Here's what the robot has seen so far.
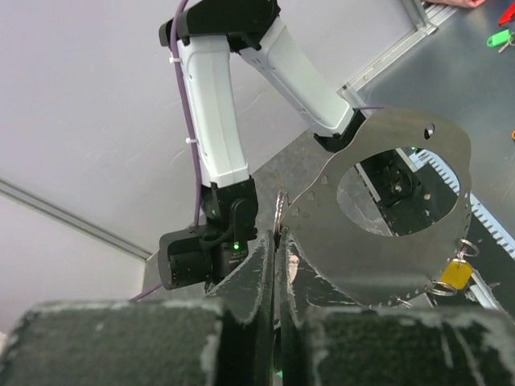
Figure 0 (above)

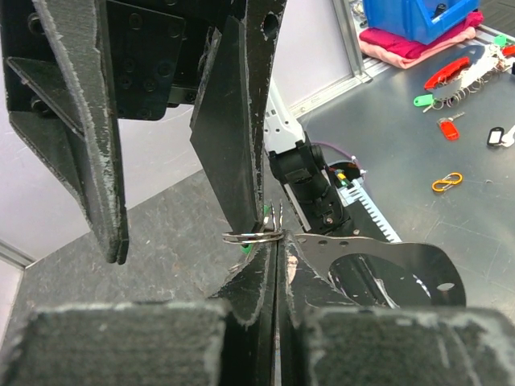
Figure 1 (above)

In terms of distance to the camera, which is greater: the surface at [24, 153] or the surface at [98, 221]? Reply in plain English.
When the surface at [24, 153] and the surface at [98, 221] are compared by camera distance, the farther is the surface at [24, 153].
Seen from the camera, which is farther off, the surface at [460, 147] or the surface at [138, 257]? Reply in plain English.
Checking the surface at [460, 147] against the surface at [138, 257], the farther from the camera turns out to be the surface at [138, 257].
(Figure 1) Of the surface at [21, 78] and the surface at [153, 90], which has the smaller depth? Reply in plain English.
The surface at [21, 78] and the surface at [153, 90] differ in depth, and the closer of them is the surface at [21, 78].
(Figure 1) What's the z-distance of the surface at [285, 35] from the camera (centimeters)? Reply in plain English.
The surface at [285, 35] is at a depth of 77.6 cm.
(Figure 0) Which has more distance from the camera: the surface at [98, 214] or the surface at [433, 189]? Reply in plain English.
Between the surface at [433, 189] and the surface at [98, 214], the object deeper in the scene is the surface at [98, 214].
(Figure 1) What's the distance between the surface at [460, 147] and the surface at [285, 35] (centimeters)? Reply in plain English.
The real-world distance between the surface at [460, 147] and the surface at [285, 35] is approximately 44.1 cm.
